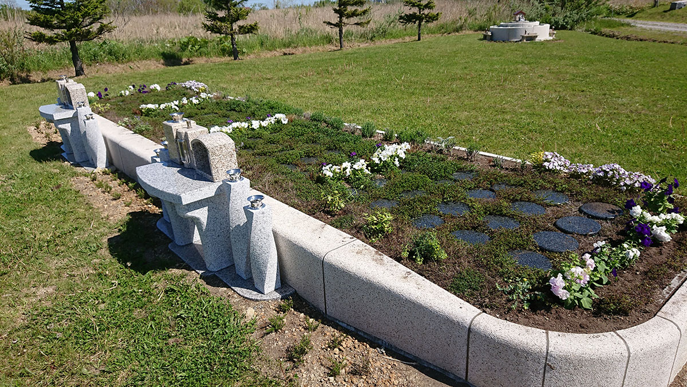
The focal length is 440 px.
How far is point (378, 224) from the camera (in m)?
3.471
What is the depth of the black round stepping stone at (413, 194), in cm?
440.0
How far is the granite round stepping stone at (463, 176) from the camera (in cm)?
482.8
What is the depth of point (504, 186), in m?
4.520
